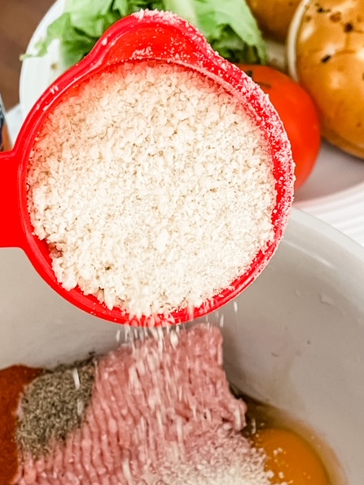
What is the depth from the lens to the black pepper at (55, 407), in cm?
32.5
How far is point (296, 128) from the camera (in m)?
0.332
